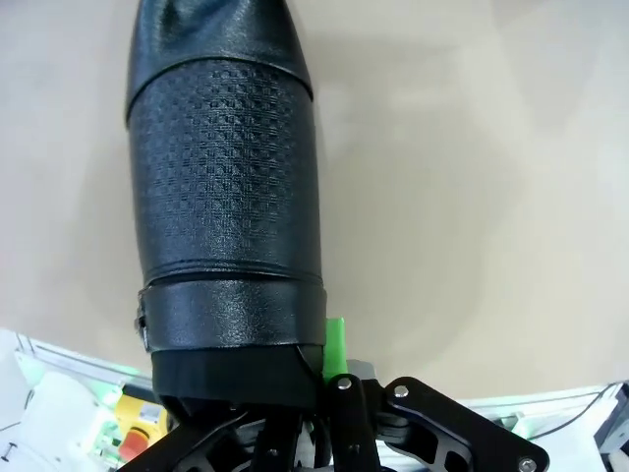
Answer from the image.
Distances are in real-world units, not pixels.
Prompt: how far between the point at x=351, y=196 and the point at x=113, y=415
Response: approx. 524 millimeters

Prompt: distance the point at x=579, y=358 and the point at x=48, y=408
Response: approx. 644 millimeters

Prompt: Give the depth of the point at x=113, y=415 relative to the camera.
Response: approx. 447 millimeters

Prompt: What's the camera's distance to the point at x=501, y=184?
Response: approx. 171 millimeters

